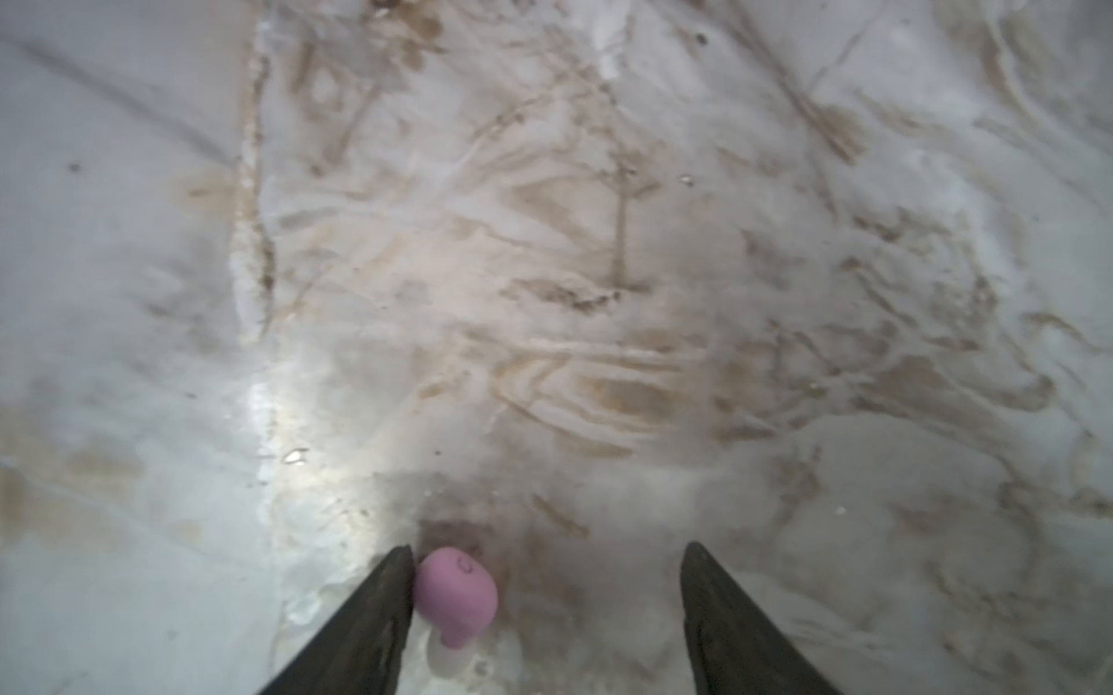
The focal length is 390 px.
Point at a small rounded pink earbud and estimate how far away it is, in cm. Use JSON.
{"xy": [454, 587], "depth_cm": 9.3}
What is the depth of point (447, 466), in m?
0.10
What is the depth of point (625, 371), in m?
0.11
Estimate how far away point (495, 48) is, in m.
0.11
